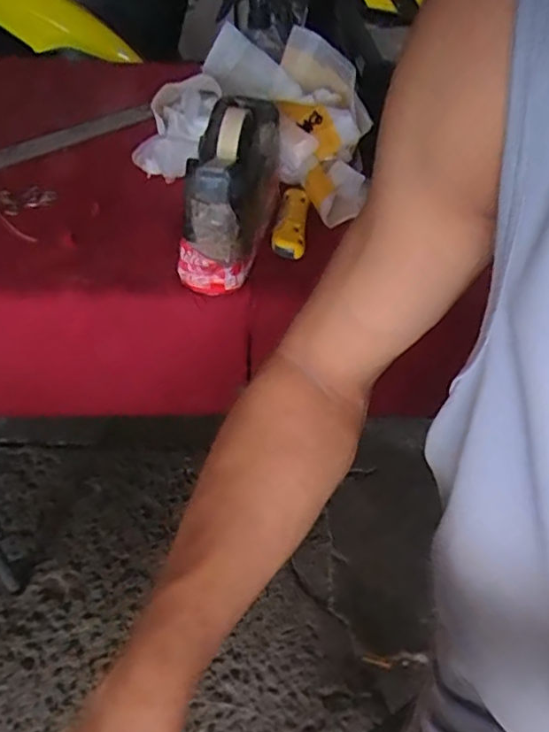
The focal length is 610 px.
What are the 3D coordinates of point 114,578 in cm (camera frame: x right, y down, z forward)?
(-30.1, 40.0, 114.9)

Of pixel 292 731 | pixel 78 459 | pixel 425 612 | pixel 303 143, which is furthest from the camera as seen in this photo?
pixel 78 459

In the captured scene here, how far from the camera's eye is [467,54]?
0.657ft

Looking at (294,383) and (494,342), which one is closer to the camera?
(494,342)

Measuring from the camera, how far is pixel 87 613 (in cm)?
110.2

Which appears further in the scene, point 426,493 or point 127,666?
point 426,493

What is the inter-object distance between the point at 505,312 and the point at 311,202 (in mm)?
476

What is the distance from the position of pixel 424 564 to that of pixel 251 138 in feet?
2.925

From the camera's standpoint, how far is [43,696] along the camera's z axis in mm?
1011

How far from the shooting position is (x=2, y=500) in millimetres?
1244

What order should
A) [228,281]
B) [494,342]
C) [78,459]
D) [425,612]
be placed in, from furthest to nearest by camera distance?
[78,459], [425,612], [228,281], [494,342]

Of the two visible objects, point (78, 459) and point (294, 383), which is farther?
point (78, 459)

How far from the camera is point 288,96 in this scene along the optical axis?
0.696 metres

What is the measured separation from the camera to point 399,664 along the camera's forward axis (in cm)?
106.8

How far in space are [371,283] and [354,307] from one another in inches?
0.73

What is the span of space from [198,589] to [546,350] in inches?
7.28

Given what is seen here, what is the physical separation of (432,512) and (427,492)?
41 millimetres

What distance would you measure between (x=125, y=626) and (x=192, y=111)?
878mm

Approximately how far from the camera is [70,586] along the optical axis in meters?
1.133

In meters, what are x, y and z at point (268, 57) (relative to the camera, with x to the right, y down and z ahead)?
(-0.007, -0.403, 0.798)

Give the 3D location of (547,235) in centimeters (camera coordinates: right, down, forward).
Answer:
(8.9, -4.3, 19.7)

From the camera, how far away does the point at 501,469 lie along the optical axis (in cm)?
26.0

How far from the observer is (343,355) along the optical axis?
32.4 centimetres
